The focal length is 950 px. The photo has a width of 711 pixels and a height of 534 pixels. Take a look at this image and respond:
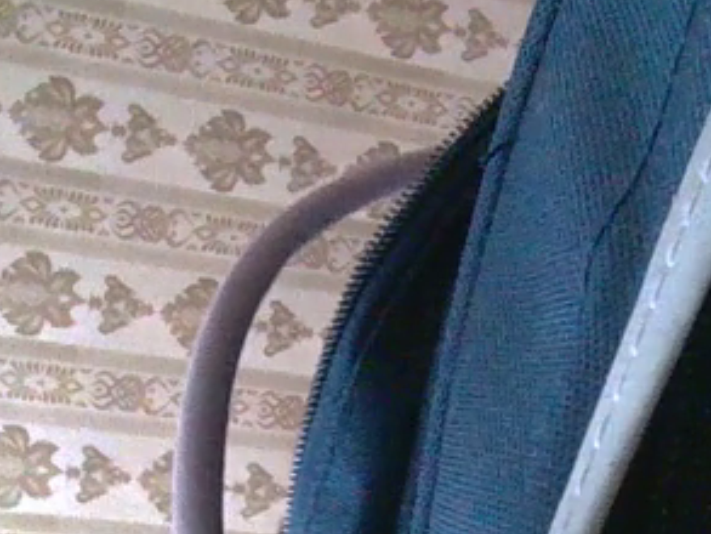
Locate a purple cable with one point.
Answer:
(219, 455)

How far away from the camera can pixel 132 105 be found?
81.6cm

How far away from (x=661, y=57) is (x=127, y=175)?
0.754 m

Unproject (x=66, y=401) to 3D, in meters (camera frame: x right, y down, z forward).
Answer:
(-0.235, 0.112, 0.796)

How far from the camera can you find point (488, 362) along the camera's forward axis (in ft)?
0.341

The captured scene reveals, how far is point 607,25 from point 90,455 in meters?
0.758

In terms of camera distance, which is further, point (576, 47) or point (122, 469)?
point (122, 469)

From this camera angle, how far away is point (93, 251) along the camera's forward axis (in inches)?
31.71

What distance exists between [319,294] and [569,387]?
74.7 cm

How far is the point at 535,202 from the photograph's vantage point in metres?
0.106

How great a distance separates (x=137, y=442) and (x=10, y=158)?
0.815 feet

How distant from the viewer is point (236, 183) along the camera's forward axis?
0.828 metres

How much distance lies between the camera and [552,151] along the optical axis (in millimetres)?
106

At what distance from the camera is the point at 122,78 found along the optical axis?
0.816 metres

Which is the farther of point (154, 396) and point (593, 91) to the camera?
point (154, 396)

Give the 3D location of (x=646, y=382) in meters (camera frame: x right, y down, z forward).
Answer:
(0.024, 0.010, 0.077)

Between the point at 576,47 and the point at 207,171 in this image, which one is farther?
the point at 207,171

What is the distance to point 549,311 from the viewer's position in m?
0.097
